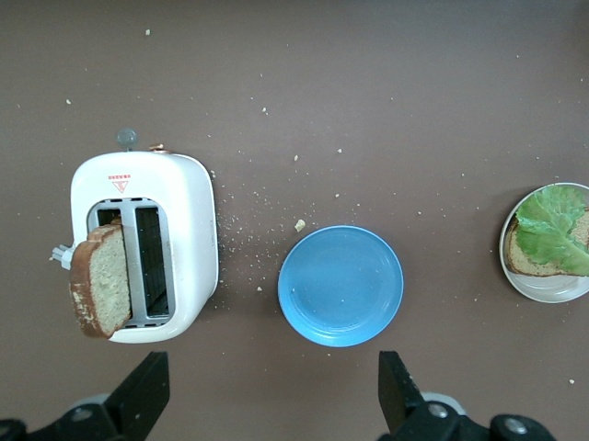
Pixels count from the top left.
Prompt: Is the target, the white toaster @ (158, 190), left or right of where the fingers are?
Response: Left

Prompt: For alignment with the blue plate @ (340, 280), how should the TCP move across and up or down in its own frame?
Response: Right 8.0 centimeters; down 6.4 centimeters

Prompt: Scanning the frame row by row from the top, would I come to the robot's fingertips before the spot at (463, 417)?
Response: Yes

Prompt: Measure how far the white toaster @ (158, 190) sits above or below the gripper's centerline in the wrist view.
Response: Up 7.9 centimeters

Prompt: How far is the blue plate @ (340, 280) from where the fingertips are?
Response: Around 42.0 centimeters

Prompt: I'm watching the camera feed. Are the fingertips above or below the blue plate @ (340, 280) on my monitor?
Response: Below

